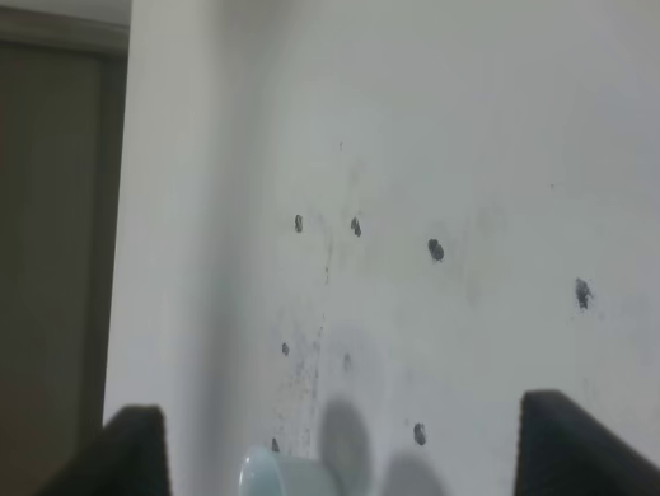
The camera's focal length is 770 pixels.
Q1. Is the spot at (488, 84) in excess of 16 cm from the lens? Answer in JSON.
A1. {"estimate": true}

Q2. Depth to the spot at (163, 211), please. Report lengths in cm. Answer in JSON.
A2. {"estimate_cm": 68.1}

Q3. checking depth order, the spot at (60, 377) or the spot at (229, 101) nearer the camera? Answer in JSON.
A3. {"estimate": "spot at (229, 101)"}

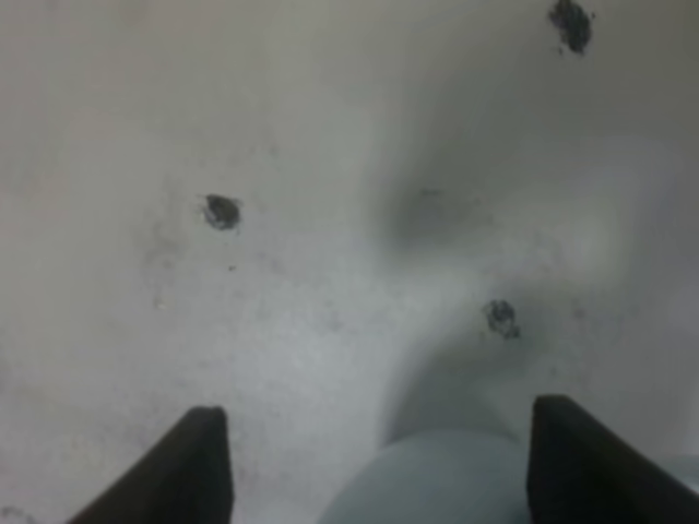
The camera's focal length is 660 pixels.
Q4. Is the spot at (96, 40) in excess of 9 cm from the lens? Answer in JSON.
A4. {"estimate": true}

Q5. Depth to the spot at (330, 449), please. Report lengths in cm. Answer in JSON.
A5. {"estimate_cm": 18.5}

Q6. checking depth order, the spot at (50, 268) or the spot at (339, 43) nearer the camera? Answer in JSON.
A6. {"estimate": "spot at (339, 43)"}

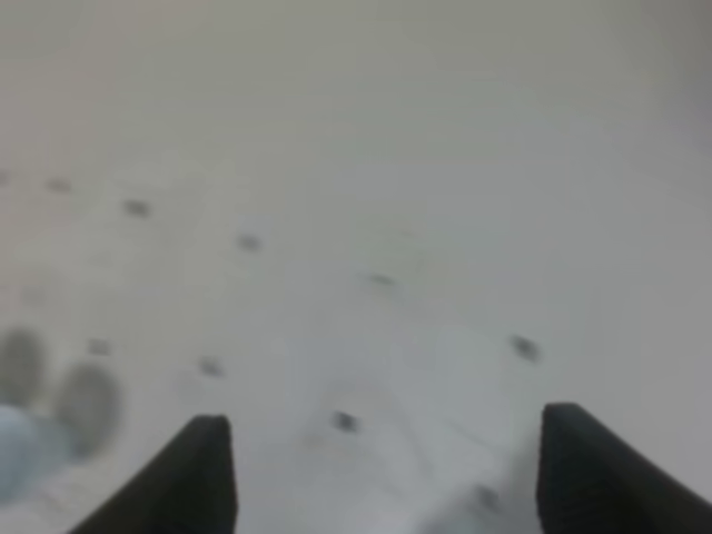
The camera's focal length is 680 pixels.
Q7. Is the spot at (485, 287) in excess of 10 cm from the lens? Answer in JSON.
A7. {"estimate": true}

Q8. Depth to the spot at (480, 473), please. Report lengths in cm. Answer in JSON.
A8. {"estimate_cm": 30.1}

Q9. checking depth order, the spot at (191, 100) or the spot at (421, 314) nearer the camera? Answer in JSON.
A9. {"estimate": "spot at (421, 314)"}

